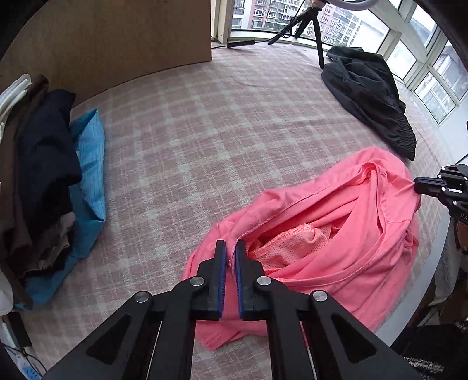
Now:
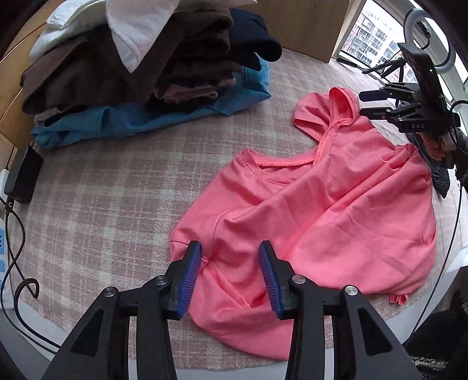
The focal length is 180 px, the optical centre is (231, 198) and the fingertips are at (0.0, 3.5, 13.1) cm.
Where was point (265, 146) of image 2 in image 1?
[123, 282]
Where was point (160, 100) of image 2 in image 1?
[42, 270]
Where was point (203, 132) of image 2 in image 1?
[80, 284]
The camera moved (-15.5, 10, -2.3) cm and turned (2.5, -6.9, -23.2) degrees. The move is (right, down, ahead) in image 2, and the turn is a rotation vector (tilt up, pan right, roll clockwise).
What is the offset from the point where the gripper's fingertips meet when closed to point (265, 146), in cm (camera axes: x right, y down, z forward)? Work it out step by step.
Match in image 1: (123, 282)
Lens distortion: too large to triangulate
Estimated depth ≈ 17.9 cm
Right of the camera ≈ 3.5 cm
Down from the camera ≈ -5.4 cm
From the fingertips = (right, down, depth) - fingertips = (3.5, -5.4, 17.9) - (0.0, 3.5, 13.1) = (3.5, -8.9, 4.8) cm
Between the fingers? no
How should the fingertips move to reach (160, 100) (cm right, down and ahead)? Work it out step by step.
Match in image 1: (42, 270)
Lens distortion: too large to triangulate
Estimated depth ≈ 15.7 cm
Right of the camera ≈ -7.4 cm
Down from the camera ≈ -10.1 cm
From the fingertips = (right, down, depth) - fingertips = (-7.4, -10.1, 15.7) - (0.0, 3.5, 13.1) = (-7.4, -13.6, 2.6) cm
Between the fingers? no
